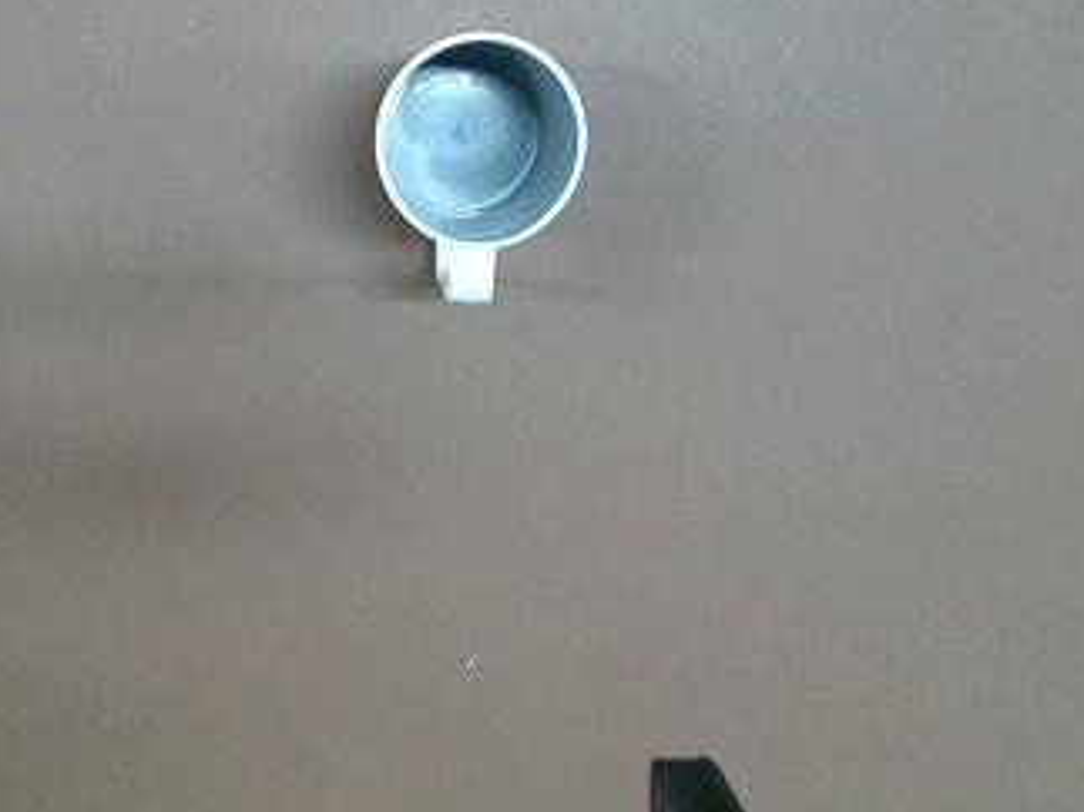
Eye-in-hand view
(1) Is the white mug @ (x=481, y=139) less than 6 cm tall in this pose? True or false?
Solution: True.
